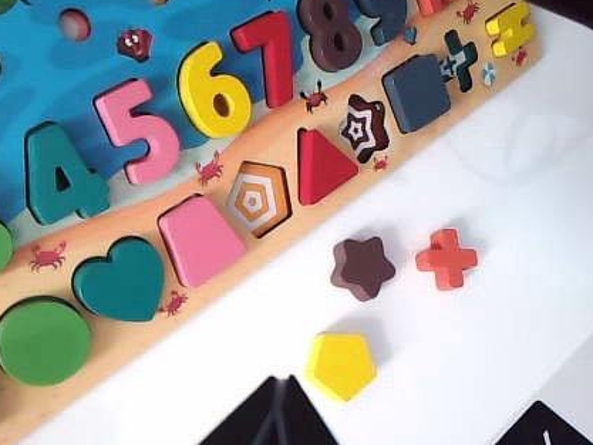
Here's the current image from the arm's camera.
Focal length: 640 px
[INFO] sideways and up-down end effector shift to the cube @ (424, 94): Right by 0.055 metres / up by 0.021 metres
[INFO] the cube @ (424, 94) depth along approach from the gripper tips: 0.256 metres
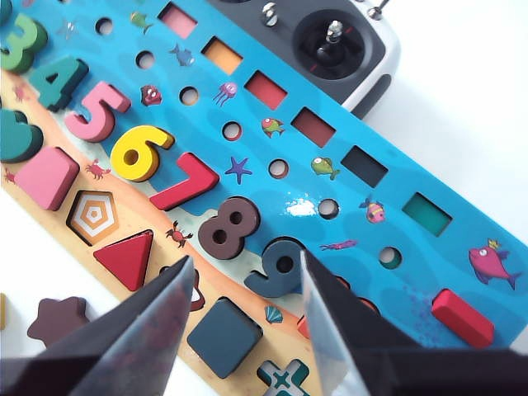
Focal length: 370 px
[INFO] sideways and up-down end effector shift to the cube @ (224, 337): Left by 0.017 metres / down by 0.085 metres
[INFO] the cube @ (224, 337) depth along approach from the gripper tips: 0.051 metres
